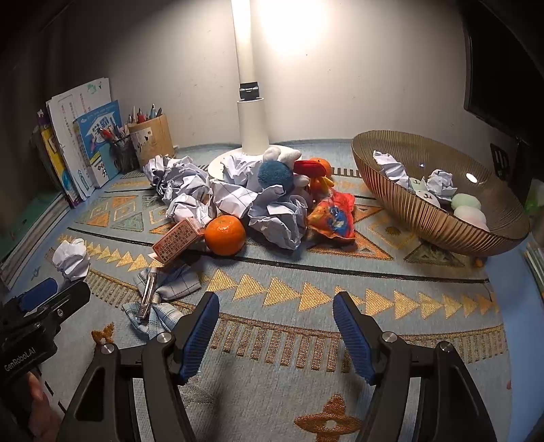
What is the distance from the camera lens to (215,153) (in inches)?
16.47

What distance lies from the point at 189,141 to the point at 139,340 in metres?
0.454

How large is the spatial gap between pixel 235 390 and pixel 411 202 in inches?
7.54

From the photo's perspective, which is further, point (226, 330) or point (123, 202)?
point (123, 202)

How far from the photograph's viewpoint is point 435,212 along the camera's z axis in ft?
0.410

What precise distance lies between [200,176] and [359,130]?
1.005ft

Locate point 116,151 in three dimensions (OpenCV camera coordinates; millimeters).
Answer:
(-429, -243, 408)

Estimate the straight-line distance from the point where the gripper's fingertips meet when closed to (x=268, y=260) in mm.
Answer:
69

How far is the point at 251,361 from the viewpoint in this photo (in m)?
0.128

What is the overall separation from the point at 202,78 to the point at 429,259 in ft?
1.650

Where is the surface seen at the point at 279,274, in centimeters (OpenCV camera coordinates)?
(0.4, 2.9, 18.3)

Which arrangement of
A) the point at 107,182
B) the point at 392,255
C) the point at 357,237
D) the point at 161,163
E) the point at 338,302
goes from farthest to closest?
the point at 107,182 → the point at 161,163 → the point at 357,237 → the point at 392,255 → the point at 338,302

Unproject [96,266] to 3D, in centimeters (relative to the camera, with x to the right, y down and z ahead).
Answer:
(-23.6, 3.3, 20.1)

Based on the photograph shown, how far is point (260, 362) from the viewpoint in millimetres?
127

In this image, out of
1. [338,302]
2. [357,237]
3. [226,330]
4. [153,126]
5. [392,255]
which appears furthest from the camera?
[153,126]

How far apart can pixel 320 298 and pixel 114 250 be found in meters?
0.261

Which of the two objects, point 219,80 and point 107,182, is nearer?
point 219,80

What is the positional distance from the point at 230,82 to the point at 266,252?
361 mm

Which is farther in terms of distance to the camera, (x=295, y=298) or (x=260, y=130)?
(x=260, y=130)

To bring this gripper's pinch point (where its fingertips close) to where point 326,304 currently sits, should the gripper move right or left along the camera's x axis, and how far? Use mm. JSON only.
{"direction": "right", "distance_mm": 40}

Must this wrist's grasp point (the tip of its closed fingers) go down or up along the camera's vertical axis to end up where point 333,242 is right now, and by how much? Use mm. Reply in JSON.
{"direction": "up", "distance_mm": 35}

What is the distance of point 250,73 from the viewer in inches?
10.03

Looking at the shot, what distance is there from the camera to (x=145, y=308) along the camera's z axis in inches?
5.71

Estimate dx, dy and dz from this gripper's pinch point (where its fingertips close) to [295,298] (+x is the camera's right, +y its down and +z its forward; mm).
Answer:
(16, 9, 35)

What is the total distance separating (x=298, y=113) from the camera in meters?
0.349

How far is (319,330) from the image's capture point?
0.465 ft

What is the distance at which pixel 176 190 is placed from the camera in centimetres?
23.8
